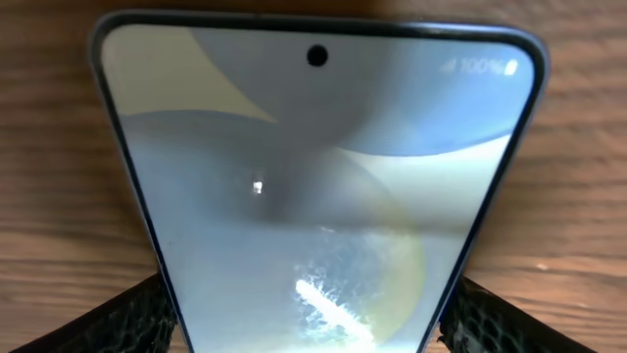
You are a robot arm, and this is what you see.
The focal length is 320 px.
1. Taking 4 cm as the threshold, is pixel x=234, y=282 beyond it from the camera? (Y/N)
Y.
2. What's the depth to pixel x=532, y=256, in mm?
87 mm.
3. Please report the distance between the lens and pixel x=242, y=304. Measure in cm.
8.6 cm.
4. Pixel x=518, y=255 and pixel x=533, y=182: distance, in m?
0.025 m.
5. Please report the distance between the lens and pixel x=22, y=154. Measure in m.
0.071 m.
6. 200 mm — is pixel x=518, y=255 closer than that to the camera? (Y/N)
Y.
